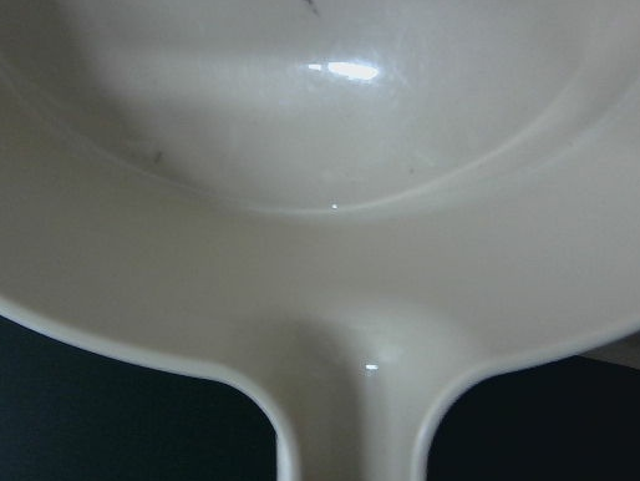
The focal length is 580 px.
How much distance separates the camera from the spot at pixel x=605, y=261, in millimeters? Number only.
135
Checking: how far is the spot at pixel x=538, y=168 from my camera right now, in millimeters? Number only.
158
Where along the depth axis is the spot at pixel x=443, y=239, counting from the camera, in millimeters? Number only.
152
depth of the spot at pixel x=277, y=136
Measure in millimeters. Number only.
160
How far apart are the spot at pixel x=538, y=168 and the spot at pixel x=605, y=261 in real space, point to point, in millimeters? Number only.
34
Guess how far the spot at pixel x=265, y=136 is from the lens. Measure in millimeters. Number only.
160
